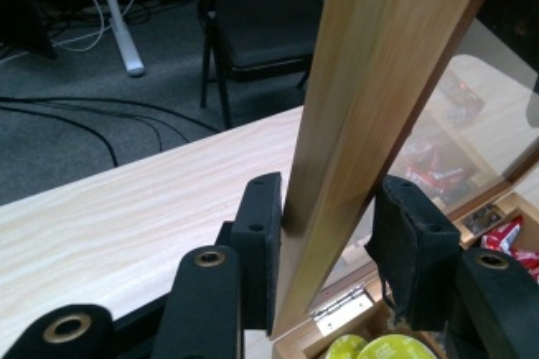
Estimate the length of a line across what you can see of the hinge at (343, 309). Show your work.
Real span ≈ 3.8 cm
Endpoints: (317, 325), (368, 295)
Apparent span = √((368 - 317)² + (325 - 295)²) = 59 px
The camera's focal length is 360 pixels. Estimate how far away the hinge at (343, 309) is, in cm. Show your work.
Depth = focal length × real span / apparent span = 360 × 3.8 / 59 = 23.2 cm
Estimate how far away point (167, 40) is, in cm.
172.0
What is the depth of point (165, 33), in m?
1.76
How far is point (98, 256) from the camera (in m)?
0.31
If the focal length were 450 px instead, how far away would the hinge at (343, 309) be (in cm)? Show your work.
Depth = focal length × real span / apparent span = 450 × 3.8 / 59 = 29.0 cm
